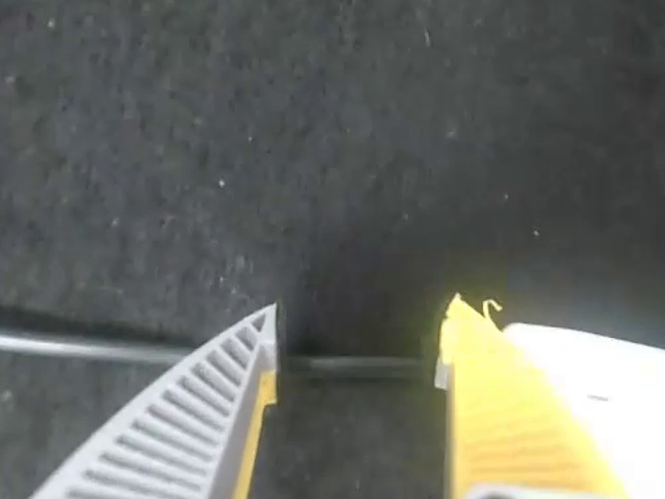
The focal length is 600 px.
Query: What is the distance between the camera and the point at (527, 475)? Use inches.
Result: 3.2
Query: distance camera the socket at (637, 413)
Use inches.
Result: 5.3
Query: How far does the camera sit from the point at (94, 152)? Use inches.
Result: 4.9
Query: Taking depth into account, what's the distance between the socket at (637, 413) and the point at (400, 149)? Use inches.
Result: 3.1
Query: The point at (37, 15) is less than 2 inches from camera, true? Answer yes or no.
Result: No
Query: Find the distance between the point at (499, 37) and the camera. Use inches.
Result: 4.9
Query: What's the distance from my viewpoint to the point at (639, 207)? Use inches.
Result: 5.2
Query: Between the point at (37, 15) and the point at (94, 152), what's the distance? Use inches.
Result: 1.1
